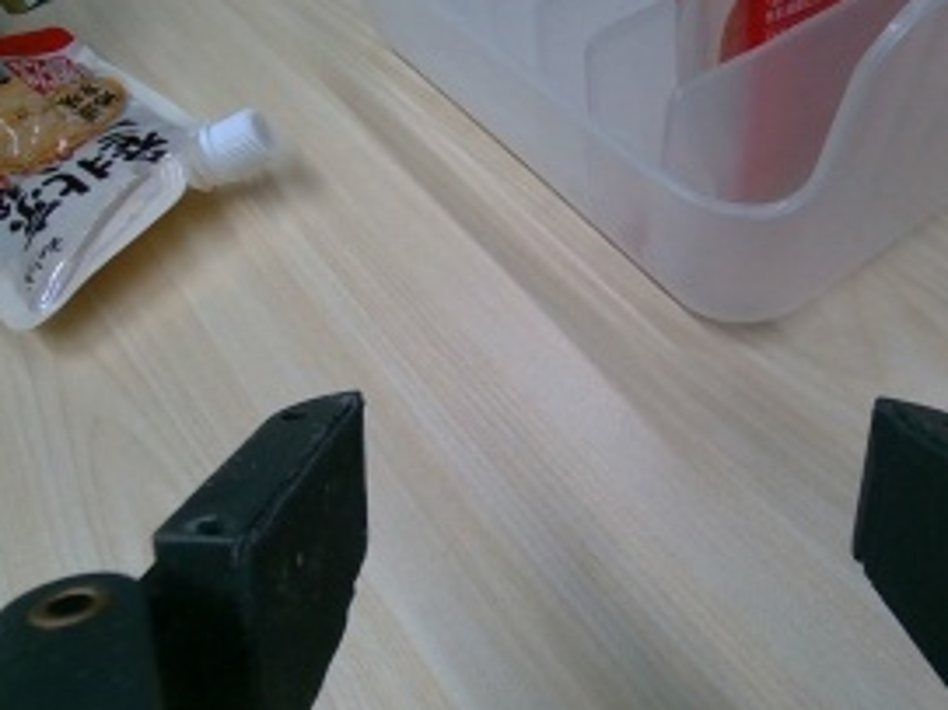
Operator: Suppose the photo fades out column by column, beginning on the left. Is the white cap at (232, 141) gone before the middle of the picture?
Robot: yes
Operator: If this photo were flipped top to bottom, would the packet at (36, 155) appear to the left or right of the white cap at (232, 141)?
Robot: left
